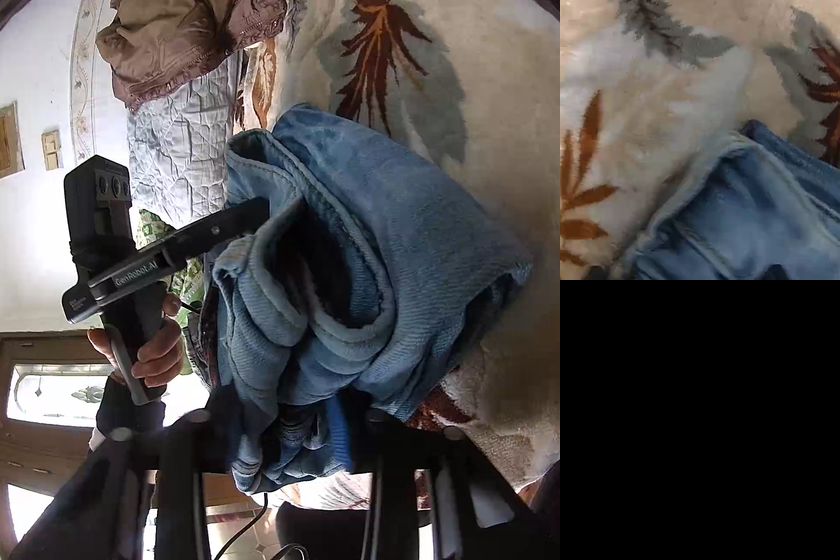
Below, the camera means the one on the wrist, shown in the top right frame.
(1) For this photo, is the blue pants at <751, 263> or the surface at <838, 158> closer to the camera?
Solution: blue pants at <751, 263>
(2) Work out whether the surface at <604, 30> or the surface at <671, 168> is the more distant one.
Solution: surface at <604, 30>
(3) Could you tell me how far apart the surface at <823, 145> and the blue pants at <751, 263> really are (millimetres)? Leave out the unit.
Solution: 87
